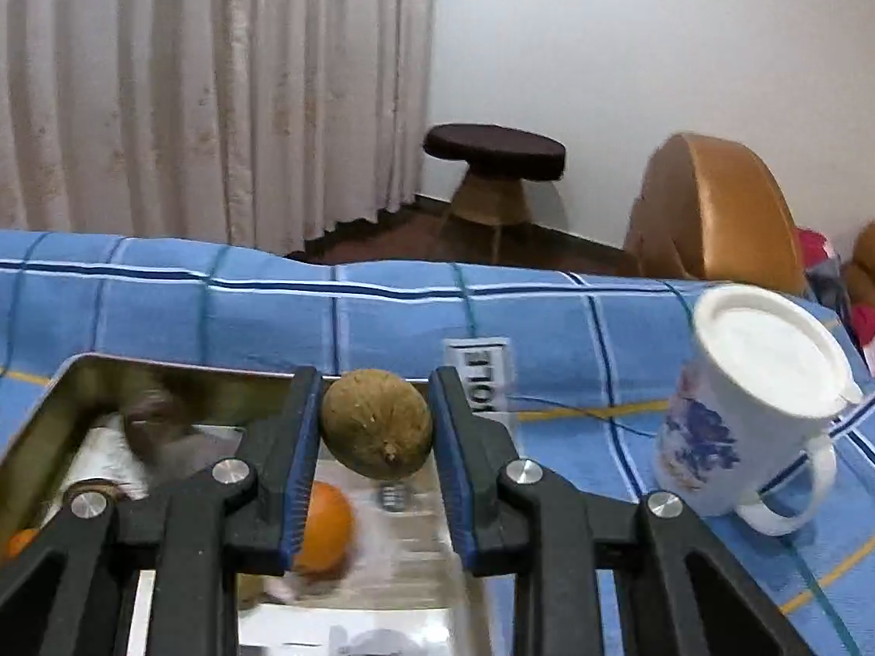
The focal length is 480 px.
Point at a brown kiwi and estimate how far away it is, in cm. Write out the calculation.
Location: (372, 418)
Edges: (325, 394), (428, 453)
Size in pixels = √((428 - 325)² + (453 - 394)²) = 119 px
Actual size ≈ 2.8 cm
Depth = focal length × actual size / size in pixels = 480 × 2.8 / 119 = 11.3 cm
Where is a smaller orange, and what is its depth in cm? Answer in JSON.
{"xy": [329, 516], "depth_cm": 16.5}
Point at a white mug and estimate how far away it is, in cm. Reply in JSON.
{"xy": [767, 376], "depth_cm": 15.0}
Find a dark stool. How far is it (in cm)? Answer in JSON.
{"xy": [505, 156], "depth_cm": 176.2}
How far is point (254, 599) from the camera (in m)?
0.15
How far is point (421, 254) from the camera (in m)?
2.07
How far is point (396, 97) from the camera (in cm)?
215.6
